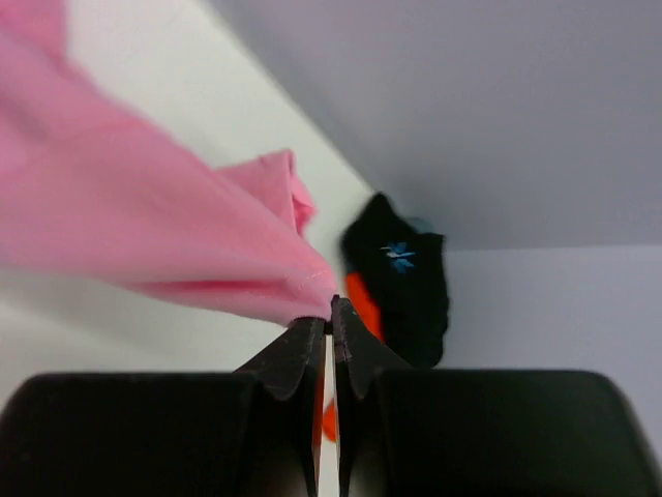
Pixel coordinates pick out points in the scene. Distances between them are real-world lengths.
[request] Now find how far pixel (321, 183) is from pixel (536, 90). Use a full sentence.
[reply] The distance of pixel (536, 90) from pixel (321, 183) is about 28.7 centimetres.
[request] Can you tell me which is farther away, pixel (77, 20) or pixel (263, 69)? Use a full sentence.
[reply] Looking at pixel (77, 20) and pixel (263, 69), the one further back is pixel (263, 69).
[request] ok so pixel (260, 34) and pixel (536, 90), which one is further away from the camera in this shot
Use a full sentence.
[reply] Of pixel (260, 34) and pixel (536, 90), the camera is farther from pixel (260, 34).
